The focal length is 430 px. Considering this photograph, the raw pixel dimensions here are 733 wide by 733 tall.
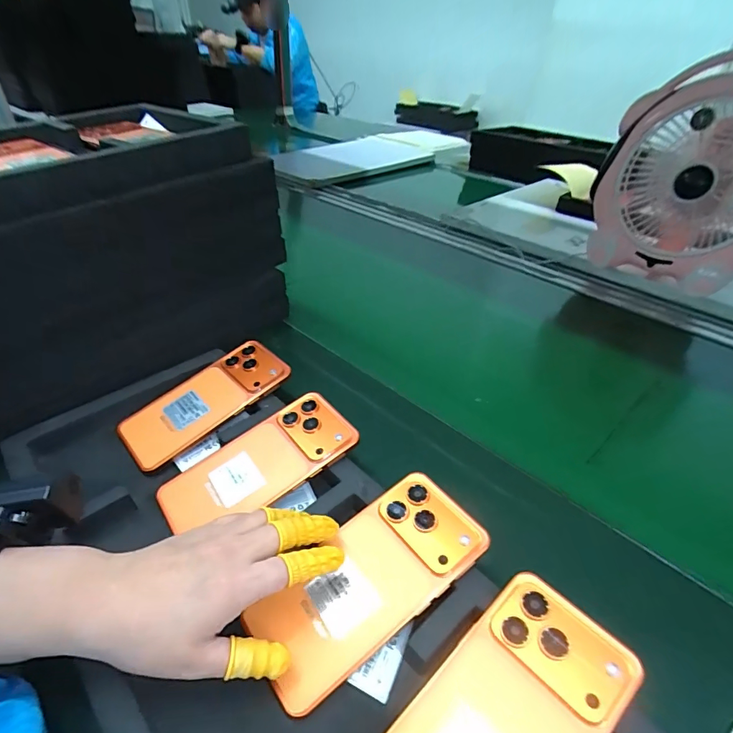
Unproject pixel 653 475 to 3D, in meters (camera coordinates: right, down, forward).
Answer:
(0.483, 0.188, 0.743)

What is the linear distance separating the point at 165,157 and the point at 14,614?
1.308ft

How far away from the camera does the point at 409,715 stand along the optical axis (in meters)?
0.22

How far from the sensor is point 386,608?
264 millimetres

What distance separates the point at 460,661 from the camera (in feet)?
0.78

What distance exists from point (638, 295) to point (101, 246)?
0.73m

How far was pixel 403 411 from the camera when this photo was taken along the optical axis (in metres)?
0.45

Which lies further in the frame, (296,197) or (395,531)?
(296,197)

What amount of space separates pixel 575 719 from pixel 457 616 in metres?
0.07

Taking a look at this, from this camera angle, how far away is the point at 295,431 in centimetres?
37.1

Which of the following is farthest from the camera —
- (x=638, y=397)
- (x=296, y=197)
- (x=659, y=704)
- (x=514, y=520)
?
(x=296, y=197)

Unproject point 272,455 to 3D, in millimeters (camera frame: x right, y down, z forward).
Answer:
(-81, 77, 356)

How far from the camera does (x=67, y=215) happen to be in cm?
36.1

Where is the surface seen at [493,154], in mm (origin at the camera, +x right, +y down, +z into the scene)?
(379, -637, 1385)

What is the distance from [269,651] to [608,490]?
0.76 m

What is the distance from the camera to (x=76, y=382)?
1.297 ft

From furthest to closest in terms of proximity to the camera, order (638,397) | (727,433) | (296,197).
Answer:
(296,197) → (638,397) → (727,433)

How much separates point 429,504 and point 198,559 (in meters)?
0.16

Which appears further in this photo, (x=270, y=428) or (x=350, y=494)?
(x=270, y=428)

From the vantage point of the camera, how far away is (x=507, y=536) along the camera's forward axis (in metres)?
0.36

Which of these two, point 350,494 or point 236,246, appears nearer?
point 350,494

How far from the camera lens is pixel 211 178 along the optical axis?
445 millimetres

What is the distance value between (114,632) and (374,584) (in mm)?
153
